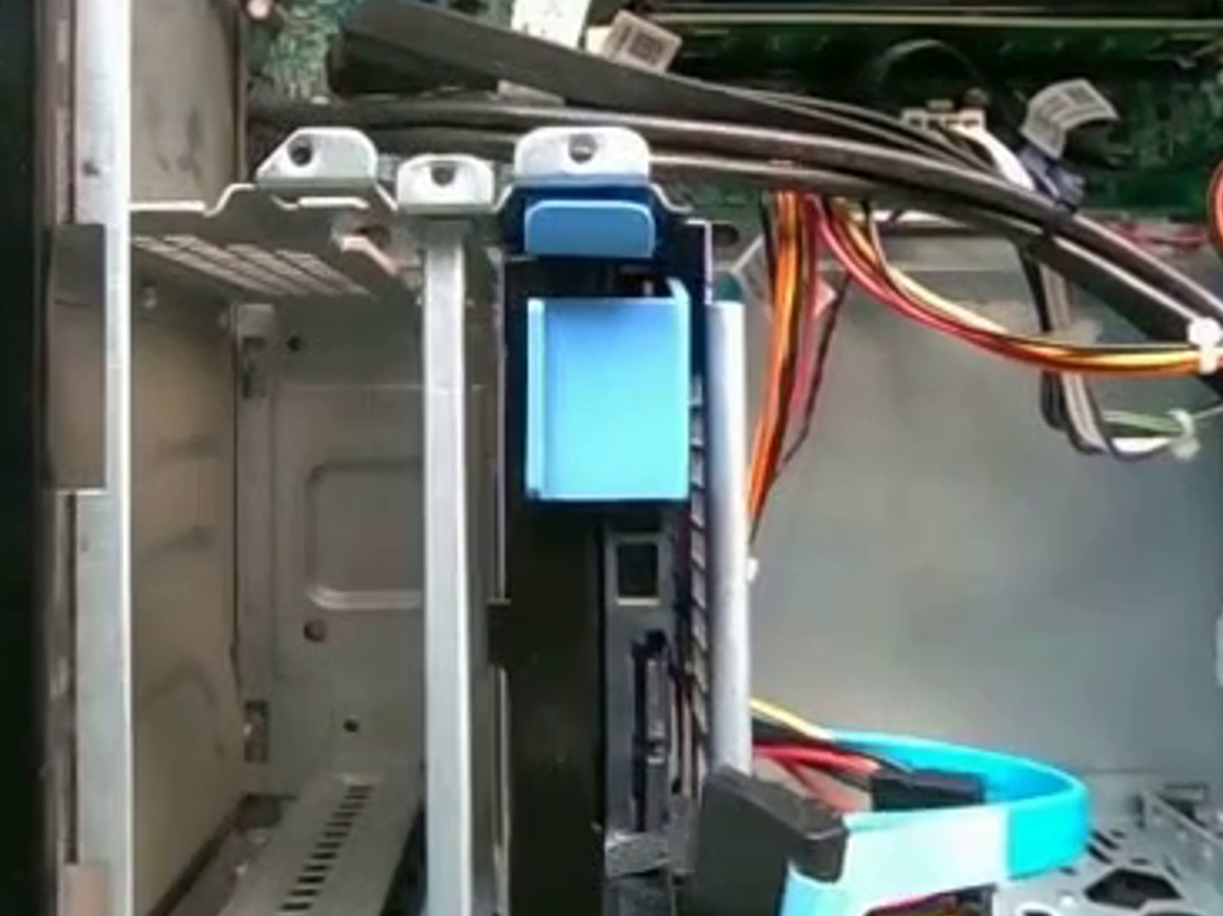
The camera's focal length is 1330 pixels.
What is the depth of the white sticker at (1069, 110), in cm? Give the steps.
Physical size ≈ 1.9 cm
Edges: (1026, 140), (1098, 91)
Size in pixels = √((1098 - 1026)² + (140 - 91)²) = 87 px
Depth = focal length · physical size / size in pixels = 1330 · 1.9 / 87 = 29.0 cm
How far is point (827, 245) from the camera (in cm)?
25.6
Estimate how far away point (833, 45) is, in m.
0.287
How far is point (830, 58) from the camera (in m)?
0.293
